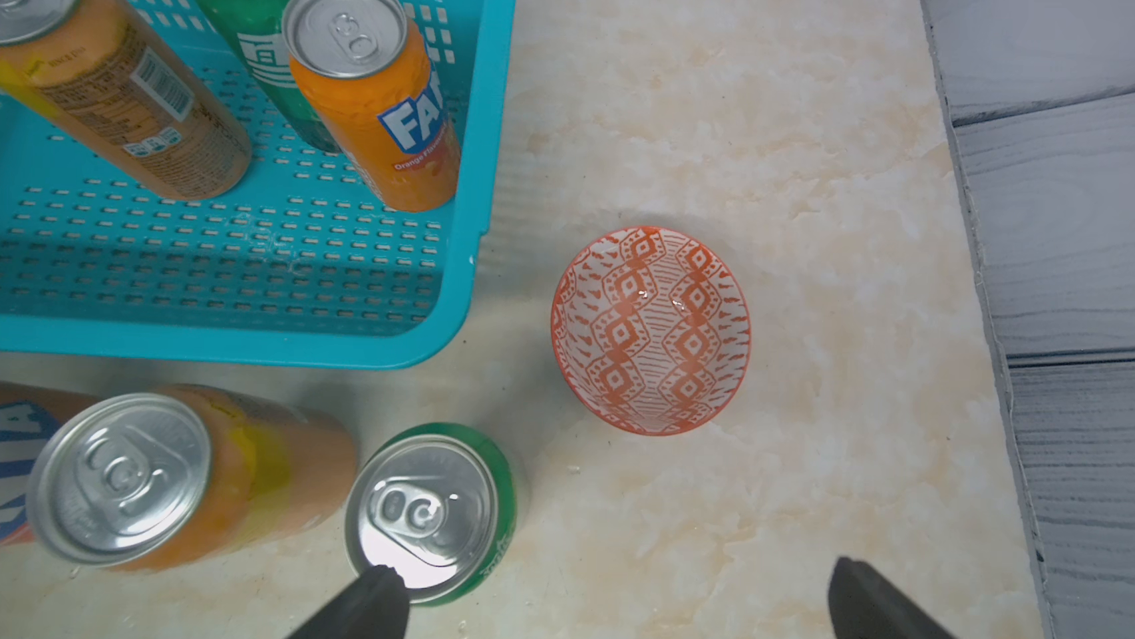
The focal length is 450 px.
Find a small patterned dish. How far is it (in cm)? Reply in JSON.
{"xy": [650, 329], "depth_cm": 29.8}
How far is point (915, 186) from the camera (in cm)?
37.4
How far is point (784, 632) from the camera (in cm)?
27.3
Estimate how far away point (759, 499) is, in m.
0.29
